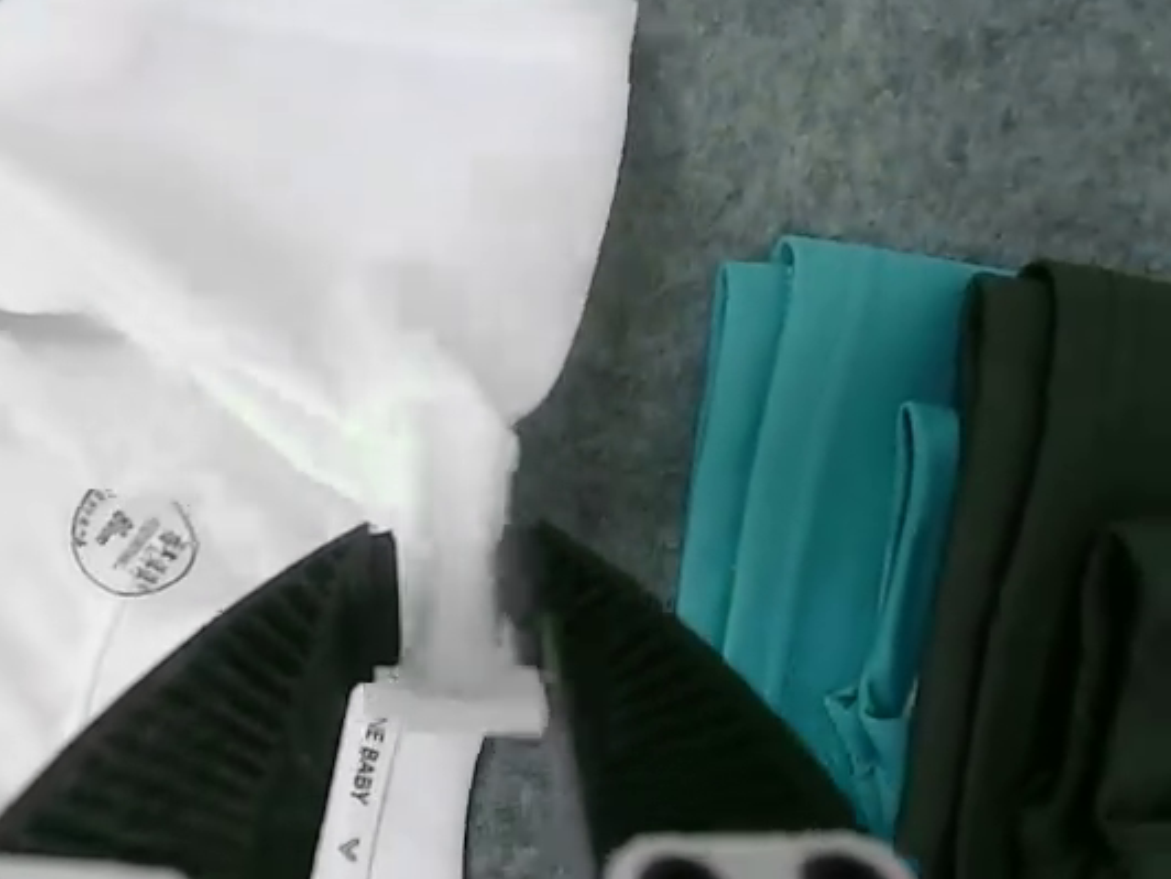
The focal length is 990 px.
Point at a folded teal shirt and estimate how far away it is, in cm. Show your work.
Pixel: (822, 503)
Edge pixels: (687, 497), (941, 553)
Size in pixels = √((941 − 687)² + (553 − 497)²) = 260 px
True size ≈ 4.6 cm
Depth = focal length × true size / size in pixels = 990 × 4.6 / 260 = 17.5 cm
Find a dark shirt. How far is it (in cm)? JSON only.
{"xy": [1064, 569], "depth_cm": 17.5}
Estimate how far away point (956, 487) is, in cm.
18.0
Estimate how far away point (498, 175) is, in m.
0.174
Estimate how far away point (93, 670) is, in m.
0.185
